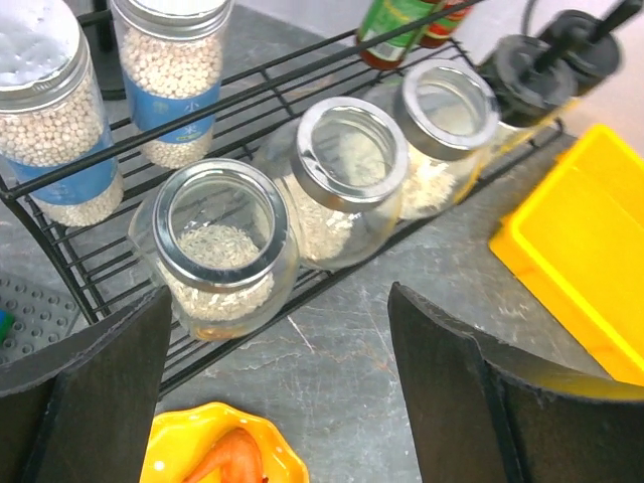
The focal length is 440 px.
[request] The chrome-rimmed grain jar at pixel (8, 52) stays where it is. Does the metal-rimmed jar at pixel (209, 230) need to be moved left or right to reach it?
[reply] Left.
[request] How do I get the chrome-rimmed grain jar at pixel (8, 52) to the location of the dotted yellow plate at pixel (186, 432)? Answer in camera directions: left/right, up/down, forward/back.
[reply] Right by 19mm, down by 248mm and forward by 224mm.
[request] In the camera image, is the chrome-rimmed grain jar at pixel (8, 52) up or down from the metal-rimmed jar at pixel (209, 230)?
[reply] Up.
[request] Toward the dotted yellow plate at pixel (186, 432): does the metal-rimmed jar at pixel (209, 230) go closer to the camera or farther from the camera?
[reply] Farther.
